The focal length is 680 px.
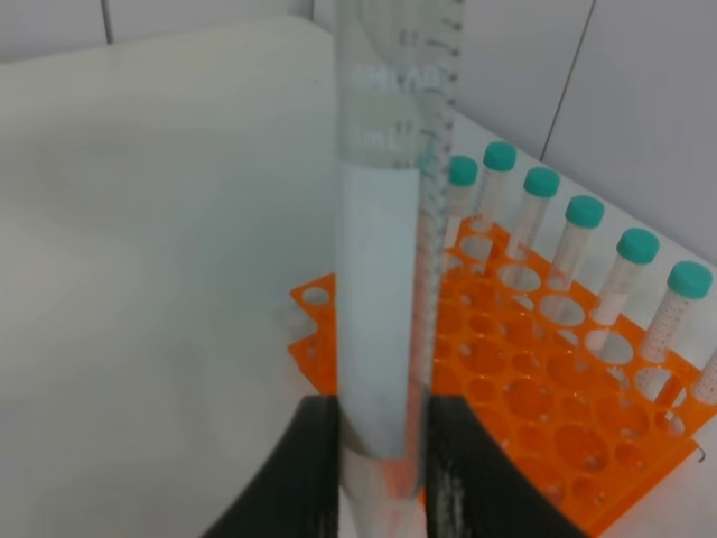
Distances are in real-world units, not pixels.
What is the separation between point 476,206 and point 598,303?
0.108 metres

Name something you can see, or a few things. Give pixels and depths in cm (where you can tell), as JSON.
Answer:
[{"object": "tube", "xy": [392, 280]}, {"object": "rack", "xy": [528, 415], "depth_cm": 38.6}]

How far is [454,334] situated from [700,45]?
13.06 inches

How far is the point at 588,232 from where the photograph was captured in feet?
1.372

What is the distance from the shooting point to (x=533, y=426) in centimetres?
37.0

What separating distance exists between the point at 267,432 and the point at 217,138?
1.122ft

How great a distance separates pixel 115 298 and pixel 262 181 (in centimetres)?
18.6

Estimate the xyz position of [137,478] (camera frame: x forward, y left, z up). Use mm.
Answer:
(97, 31, -29)

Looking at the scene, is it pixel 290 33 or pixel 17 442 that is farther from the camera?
pixel 290 33

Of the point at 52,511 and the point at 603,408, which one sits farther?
the point at 603,408

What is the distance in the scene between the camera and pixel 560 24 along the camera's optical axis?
2.110ft

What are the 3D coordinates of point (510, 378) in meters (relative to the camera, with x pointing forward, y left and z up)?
(0.390, -0.085, -0.062)

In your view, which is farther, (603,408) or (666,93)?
(666,93)

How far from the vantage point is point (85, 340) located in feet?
1.459

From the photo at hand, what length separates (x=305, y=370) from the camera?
44.5cm

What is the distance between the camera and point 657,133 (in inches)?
23.70

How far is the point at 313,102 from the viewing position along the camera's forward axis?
73.8 cm

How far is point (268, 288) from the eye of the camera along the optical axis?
504 mm
